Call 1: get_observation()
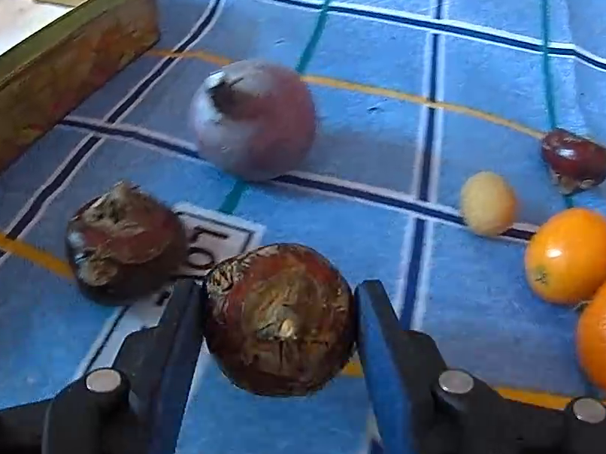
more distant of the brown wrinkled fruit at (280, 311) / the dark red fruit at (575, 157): the dark red fruit
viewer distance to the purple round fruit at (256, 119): 16.7 cm
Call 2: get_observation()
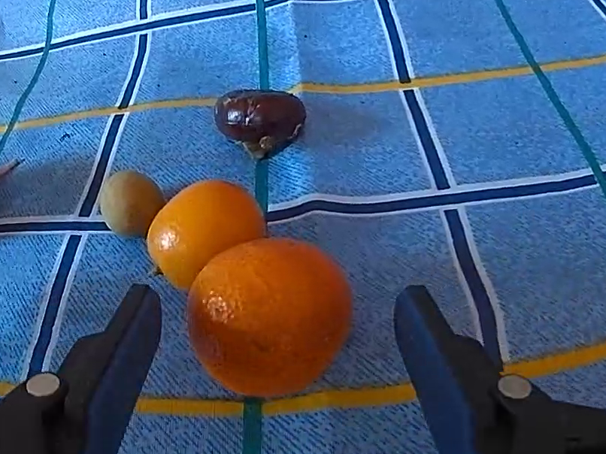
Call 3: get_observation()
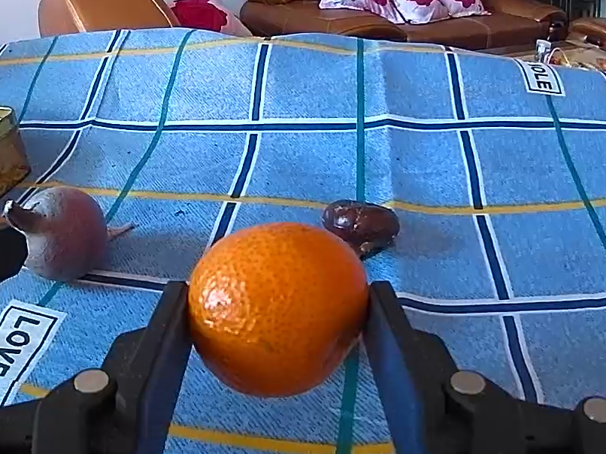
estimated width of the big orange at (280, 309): 4.1 cm
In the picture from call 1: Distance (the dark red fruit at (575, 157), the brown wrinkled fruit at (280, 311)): 16.7 cm
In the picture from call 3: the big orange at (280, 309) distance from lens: 9.4 cm
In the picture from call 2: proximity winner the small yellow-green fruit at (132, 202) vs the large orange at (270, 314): the large orange
